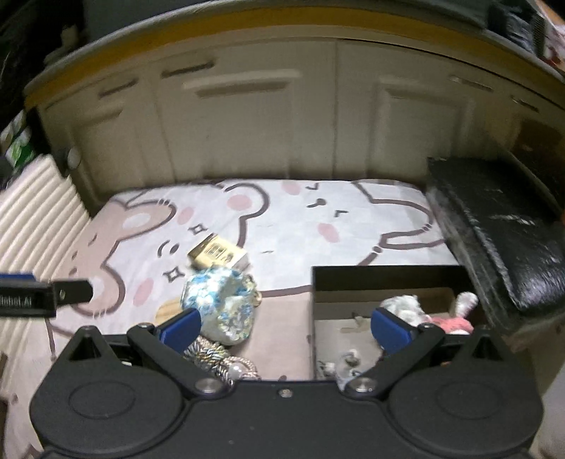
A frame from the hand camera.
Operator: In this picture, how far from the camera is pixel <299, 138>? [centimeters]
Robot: 48.5 cm
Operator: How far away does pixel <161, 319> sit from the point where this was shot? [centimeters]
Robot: 28.9 cm
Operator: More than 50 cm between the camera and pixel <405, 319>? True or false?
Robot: false
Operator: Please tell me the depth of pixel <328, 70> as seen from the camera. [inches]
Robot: 15.1 in
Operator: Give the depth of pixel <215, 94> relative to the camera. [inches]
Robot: 16.6 in
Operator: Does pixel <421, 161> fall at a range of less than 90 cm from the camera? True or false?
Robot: true
